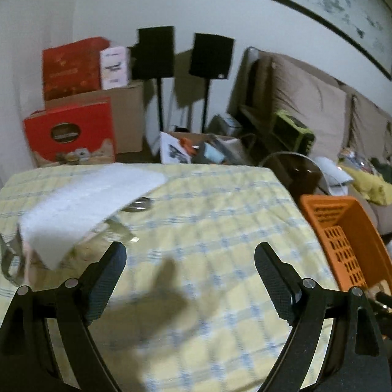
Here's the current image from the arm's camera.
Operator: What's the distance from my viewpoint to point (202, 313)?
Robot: 15.9 centimetres.
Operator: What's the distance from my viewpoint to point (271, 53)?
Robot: 69.5 centimetres.
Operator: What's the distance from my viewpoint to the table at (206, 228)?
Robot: 24.2 centimetres.
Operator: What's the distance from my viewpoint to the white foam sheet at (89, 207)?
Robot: 17.9 centimetres.
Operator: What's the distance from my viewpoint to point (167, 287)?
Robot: 17.7 centimetres.
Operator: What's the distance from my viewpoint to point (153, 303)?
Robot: 16.2 centimetres.
